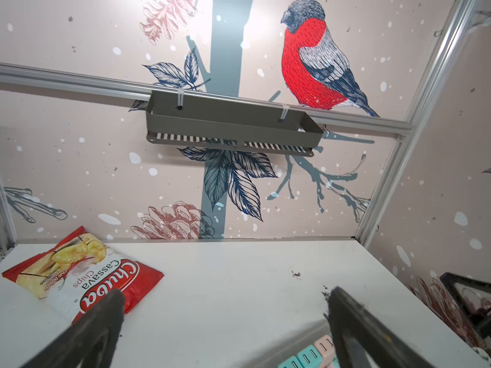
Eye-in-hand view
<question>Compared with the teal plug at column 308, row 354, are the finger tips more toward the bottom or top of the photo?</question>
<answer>Top.</answer>
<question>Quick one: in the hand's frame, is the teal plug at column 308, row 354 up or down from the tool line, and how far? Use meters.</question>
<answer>Down 0.320 m.</answer>
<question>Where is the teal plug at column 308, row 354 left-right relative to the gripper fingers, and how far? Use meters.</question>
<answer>Right 0.146 m.</answer>
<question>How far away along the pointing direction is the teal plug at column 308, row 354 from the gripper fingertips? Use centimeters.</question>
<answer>Roughly 12.6 cm.</answer>
